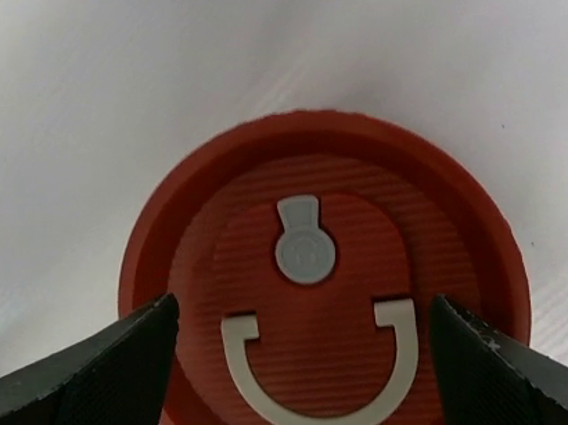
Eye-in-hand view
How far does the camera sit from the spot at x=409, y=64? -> 19.6 cm
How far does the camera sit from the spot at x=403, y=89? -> 19.7 cm
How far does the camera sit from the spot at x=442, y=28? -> 19.3 cm
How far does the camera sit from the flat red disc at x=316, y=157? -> 14.8 cm
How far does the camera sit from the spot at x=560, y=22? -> 18.6 cm
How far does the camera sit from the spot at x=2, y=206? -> 23.0 cm
